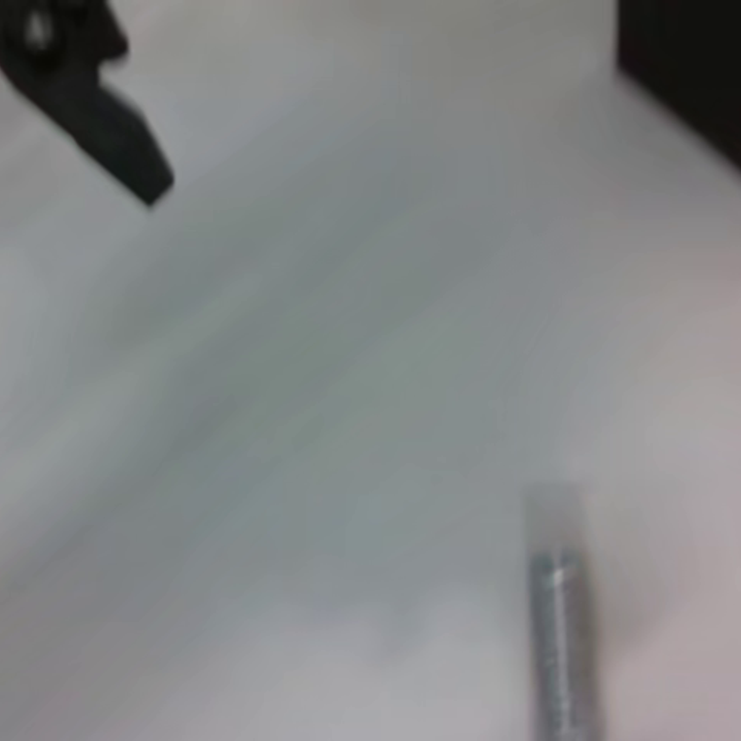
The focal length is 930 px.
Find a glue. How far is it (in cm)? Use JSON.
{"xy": [556, 625], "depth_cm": 23.4}
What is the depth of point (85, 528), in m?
0.283
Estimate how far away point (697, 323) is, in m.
0.247
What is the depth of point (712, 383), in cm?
24.2
